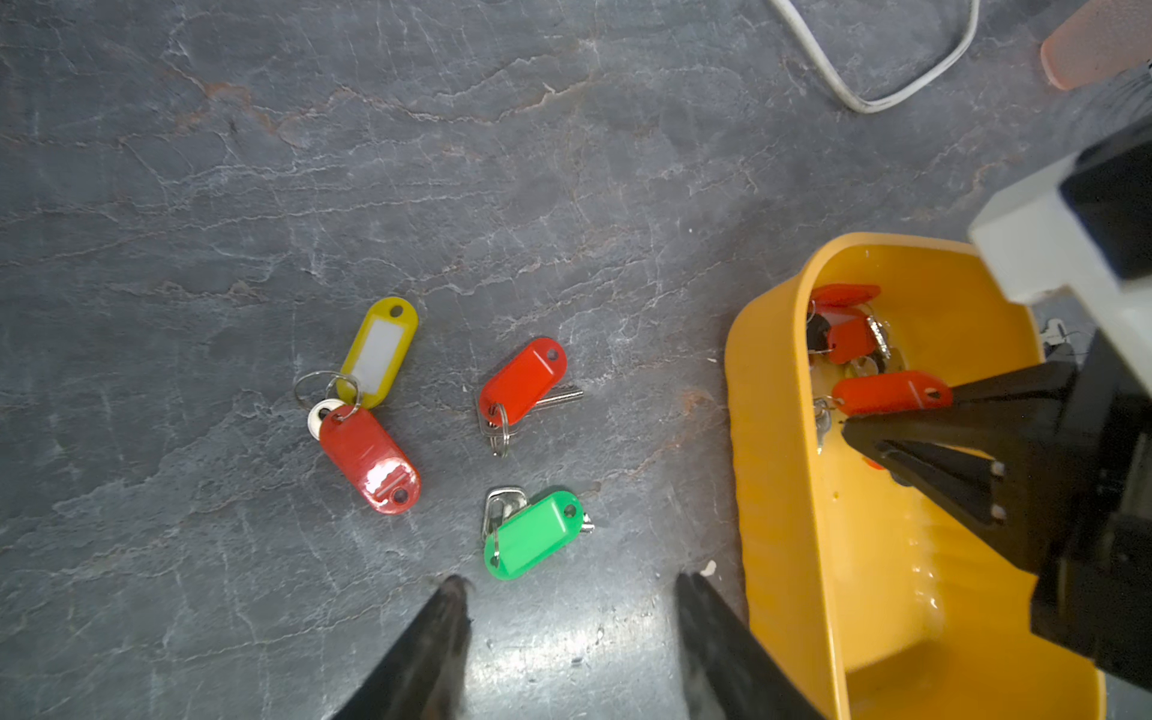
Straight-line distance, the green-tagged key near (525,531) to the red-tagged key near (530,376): 6.6 centimeters.
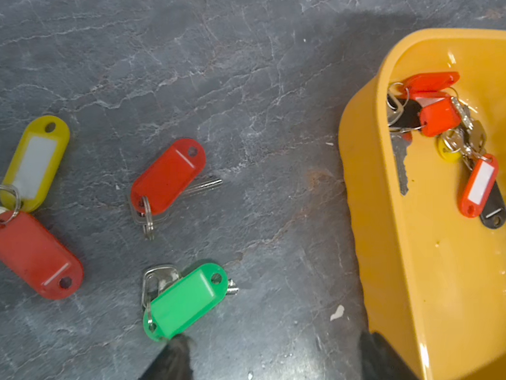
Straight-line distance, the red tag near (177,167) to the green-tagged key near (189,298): 6.9 centimeters.
